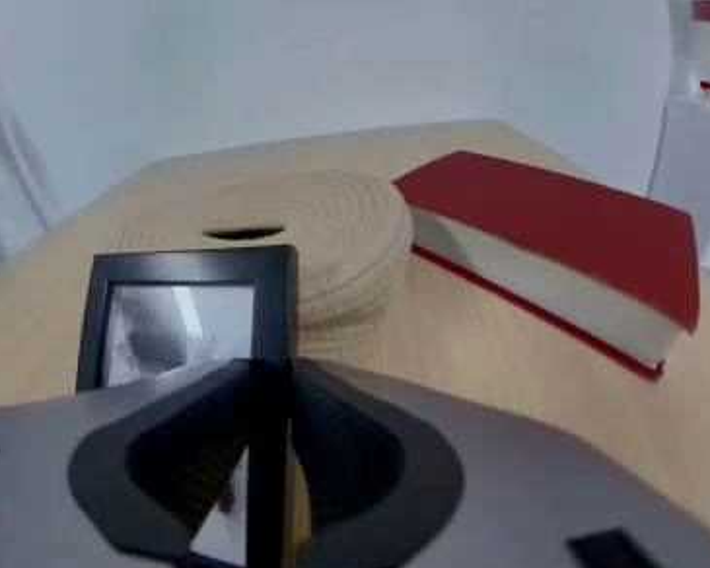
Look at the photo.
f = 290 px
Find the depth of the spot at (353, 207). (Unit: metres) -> 0.185 m
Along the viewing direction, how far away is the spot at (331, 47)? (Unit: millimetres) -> 551 mm
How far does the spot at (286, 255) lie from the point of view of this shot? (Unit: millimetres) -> 119 mm
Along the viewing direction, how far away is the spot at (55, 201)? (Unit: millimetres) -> 807 mm
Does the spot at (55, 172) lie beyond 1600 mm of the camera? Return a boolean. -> false
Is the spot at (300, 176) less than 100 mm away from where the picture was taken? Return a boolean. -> false
